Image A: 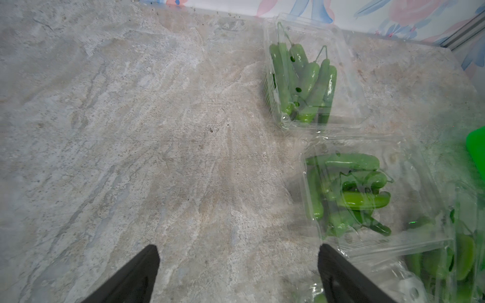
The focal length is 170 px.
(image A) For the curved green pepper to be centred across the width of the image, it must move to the left.
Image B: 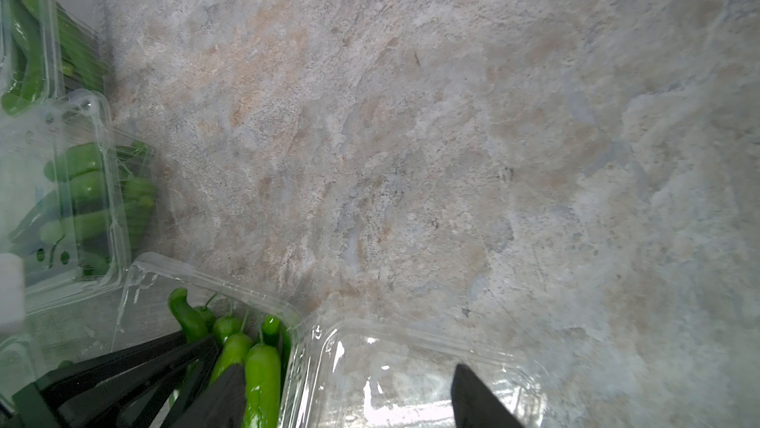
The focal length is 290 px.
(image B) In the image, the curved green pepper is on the left.
